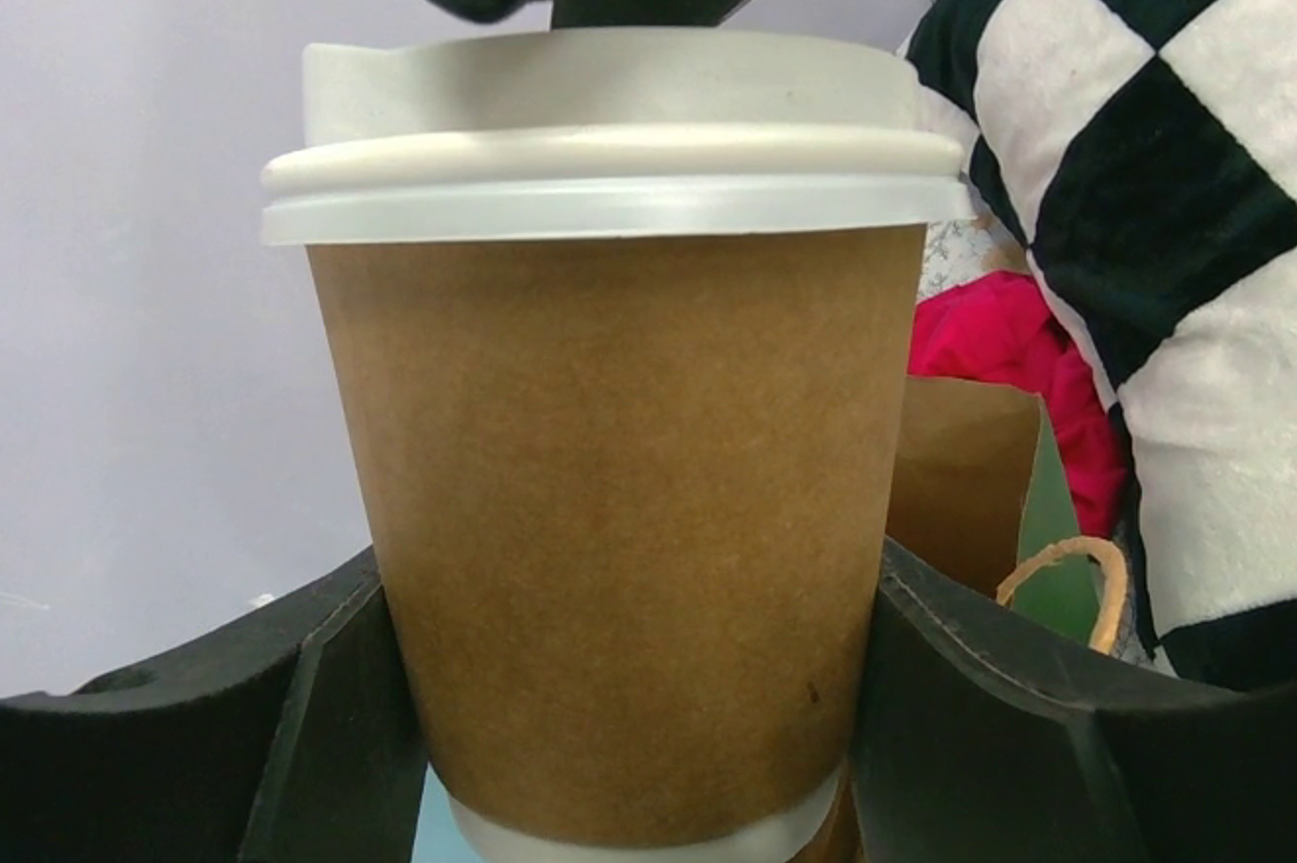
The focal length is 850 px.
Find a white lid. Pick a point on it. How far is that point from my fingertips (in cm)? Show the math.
Where the fingertips would meet: pixel (644, 517), depth: about 14.9 cm
White lid: pixel (570, 132), depth: about 7.0 cm
Forward = object depth - fingertip depth = 7.0 - 14.9 = -7.9 cm
Right of the fingertips: about -0.5 cm
Down from the fingertips: about -4.2 cm
Straight-line distance = sqrt(forward^2 + right^2 + down^2) = sqrt((-7.9)^2 + (-0.5)^2 + (-4.2)^2) = 9.0 cm
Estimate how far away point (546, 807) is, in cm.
10.0
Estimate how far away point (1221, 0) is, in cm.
43.4
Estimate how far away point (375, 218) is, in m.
0.075
